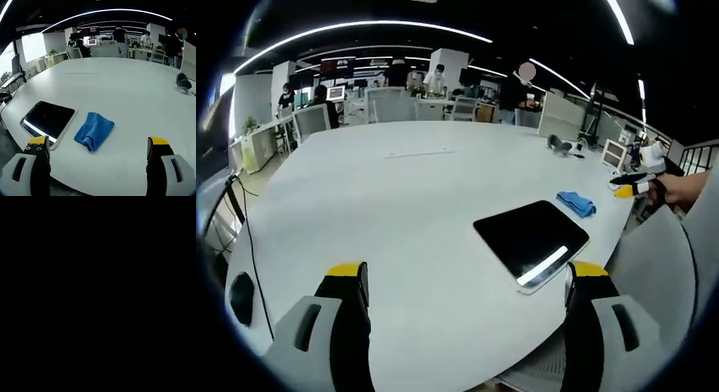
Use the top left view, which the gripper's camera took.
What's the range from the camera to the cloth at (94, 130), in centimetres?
20.2 centimetres
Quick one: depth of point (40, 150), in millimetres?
60 millimetres
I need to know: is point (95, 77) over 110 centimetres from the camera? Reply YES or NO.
NO
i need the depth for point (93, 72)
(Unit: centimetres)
60.5 centimetres
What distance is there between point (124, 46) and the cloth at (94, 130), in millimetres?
2445 millimetres
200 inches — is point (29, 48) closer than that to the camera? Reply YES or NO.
YES
